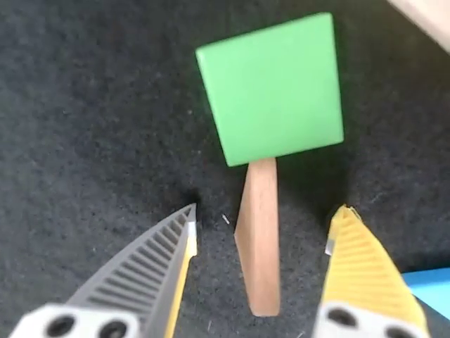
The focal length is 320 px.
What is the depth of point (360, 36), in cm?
8.9
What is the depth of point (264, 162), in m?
0.10
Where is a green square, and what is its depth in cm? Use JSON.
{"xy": [271, 80], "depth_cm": 8.7}
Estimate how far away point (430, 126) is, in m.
0.10
